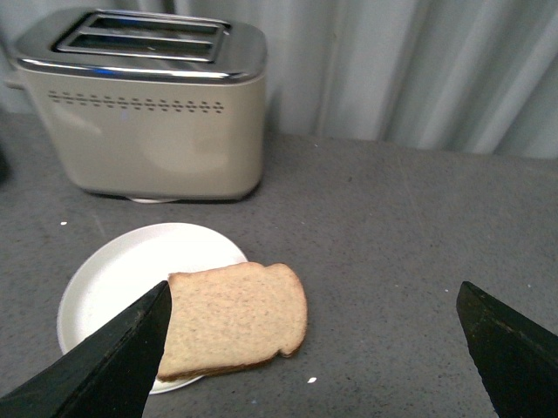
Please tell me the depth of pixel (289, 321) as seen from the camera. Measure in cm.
Approximately 31.6 cm.

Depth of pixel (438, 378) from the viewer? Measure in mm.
That's 324 mm.

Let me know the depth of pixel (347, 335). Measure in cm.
Somewhere near 34.7 cm.

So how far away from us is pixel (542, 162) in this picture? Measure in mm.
Somewhere near 599 mm.

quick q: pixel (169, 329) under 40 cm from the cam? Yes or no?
Yes

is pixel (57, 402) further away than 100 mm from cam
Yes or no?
No

